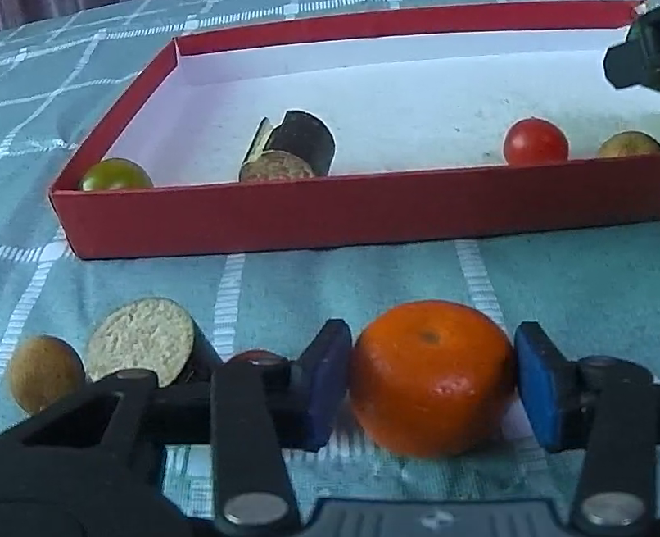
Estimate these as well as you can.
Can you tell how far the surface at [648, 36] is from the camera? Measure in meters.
0.161 metres

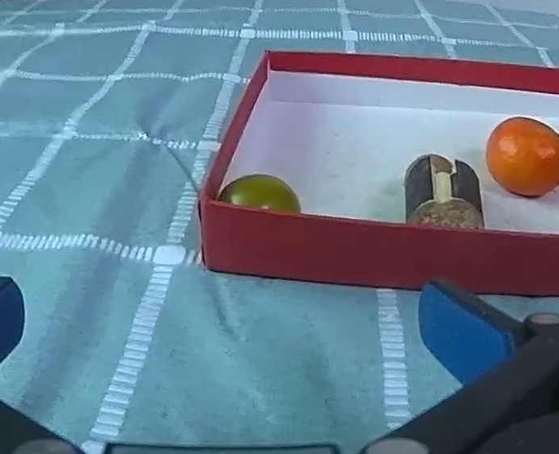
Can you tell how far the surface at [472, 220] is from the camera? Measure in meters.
0.229 metres

